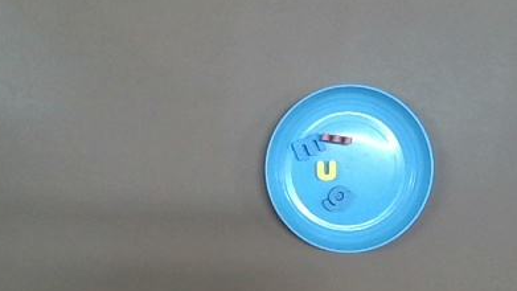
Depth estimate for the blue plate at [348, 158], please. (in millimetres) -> 617
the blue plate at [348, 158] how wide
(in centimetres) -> 19.7
